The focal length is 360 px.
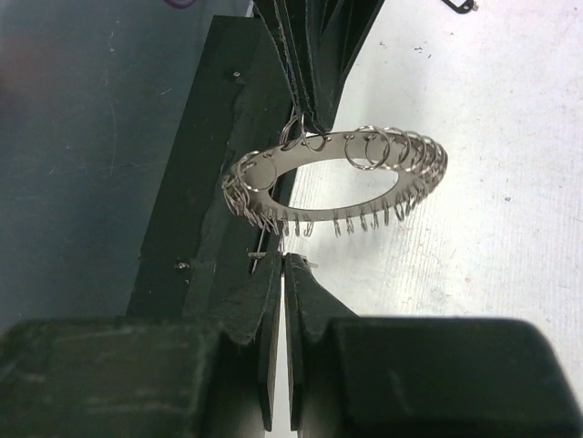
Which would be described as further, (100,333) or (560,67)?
(560,67)

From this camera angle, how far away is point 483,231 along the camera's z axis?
35.9 centimetres

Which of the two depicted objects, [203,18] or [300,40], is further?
[203,18]

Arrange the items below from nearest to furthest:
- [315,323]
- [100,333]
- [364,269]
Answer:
[100,333] < [315,323] < [364,269]

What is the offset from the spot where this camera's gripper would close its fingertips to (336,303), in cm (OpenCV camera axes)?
(1.5, 0.3, -5.7)

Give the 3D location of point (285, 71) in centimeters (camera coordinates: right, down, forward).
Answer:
(-0.2, -6.5, 15.9)

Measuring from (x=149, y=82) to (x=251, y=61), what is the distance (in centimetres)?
13.9

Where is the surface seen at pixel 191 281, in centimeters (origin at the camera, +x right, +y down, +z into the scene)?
(-10.7, 7.0, 39.4)

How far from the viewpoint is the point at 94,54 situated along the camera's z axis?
496 millimetres

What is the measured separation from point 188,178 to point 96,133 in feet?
0.494

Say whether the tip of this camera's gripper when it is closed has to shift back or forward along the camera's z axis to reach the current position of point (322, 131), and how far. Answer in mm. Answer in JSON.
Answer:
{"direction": "forward", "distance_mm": 20}

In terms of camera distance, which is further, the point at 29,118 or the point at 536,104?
the point at 29,118

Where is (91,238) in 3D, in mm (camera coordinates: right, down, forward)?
(-238, 25, 428)

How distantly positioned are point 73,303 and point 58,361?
454 millimetres

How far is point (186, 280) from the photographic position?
0.395 metres

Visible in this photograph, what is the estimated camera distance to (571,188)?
0.355 meters

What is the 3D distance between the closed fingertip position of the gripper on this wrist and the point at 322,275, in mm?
232

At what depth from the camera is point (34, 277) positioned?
0.429 metres

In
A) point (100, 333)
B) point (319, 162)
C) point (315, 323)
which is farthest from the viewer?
point (319, 162)

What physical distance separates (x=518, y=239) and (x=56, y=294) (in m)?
0.512

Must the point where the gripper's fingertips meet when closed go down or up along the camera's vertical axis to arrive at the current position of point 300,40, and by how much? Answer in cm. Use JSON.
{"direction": "up", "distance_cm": 9.2}

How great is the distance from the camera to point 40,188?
1.498 feet

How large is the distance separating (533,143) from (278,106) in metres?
0.281

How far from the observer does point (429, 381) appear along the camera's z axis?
30 millimetres

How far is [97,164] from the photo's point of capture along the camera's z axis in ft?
1.480

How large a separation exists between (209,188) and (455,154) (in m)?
0.276

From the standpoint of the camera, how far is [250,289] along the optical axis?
4.02 inches
